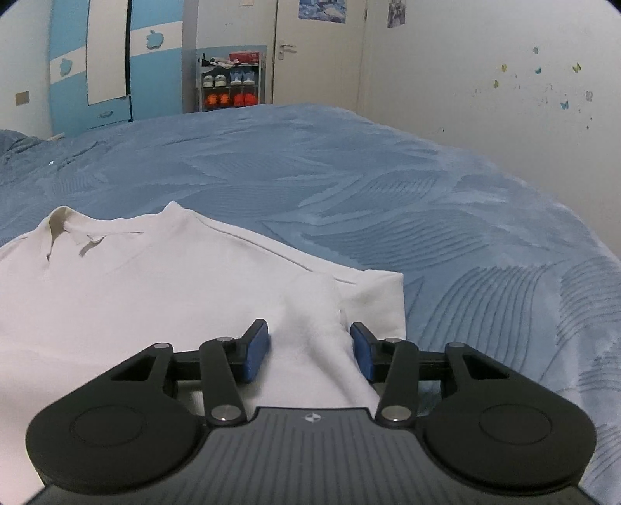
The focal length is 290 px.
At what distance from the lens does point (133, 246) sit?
171mm

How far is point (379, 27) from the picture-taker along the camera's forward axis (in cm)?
174.3

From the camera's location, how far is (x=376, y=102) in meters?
2.017

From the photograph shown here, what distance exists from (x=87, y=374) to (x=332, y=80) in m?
2.594

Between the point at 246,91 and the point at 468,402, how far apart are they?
94.28 inches

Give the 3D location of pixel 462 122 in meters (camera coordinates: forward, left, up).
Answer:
(1.279, -0.805, 0.728)

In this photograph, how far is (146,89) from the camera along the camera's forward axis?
1.531 m

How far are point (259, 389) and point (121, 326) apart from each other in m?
0.079

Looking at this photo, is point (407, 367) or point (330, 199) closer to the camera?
point (407, 367)

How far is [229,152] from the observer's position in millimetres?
384

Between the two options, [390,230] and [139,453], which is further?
[390,230]

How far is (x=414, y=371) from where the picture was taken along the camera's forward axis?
74 mm

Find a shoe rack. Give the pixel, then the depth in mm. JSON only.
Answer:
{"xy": [231, 82], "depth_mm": 1904}

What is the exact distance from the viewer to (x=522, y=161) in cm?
96.6

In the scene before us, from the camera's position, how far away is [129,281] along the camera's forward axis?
146 millimetres

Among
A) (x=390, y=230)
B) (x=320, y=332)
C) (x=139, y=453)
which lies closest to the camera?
(x=139, y=453)

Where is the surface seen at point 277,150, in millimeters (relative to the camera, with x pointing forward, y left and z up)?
(384, 45, 151)

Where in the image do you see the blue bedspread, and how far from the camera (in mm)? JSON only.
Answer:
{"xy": [388, 187], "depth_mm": 278}

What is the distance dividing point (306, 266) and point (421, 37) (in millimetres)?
2006
